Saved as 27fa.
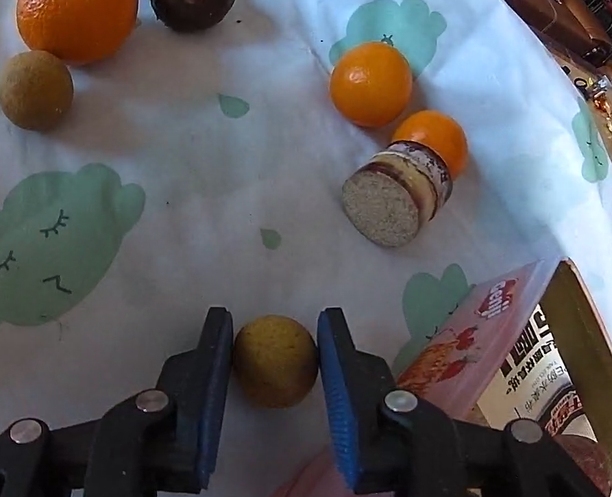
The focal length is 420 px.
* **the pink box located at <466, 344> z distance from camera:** 137 mm
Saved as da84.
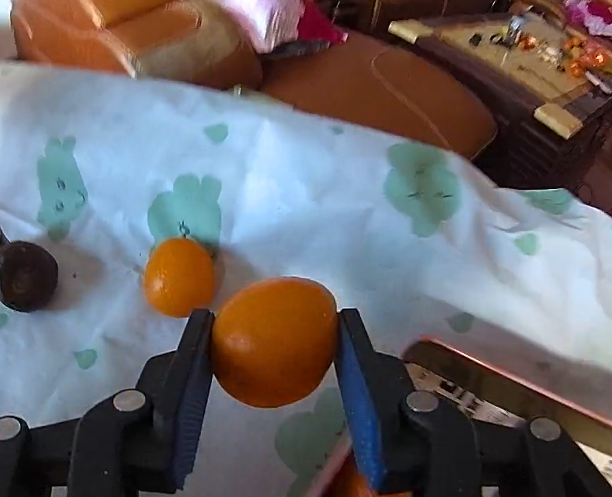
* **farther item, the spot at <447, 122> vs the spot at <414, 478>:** the spot at <447, 122>
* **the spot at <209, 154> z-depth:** 213 mm
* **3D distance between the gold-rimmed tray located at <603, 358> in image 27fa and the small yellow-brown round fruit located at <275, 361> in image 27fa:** 163 mm
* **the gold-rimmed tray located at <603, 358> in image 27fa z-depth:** 163 mm
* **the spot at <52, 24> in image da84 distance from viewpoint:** 1027 mm
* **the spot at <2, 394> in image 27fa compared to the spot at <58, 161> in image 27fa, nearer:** the spot at <2, 394> in image 27fa
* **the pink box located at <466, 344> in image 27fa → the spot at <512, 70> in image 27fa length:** 135 mm
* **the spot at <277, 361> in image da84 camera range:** 110 mm
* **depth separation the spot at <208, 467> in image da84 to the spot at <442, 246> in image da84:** 28 mm
